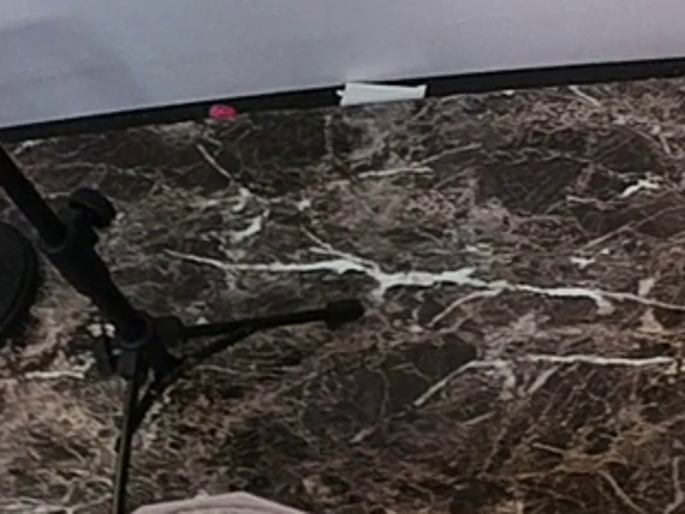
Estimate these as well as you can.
How far away does the spot at pixel <178, 335> sit from the point where this was shot?
38.9 cm
What depth would a depth sensor at the camera report for the spot at pixel <335, 477>?
39.0 cm
Need depth of the spot at pixel <86, 353> from the camera.
45.1 cm
How far off is the spot at pixel <681, 5> from whoever took this picture?
48.1 cm
Estimate the true distance between the spot at pixel <117, 9> and the spot at pixel <399, 191>.
23.4 cm
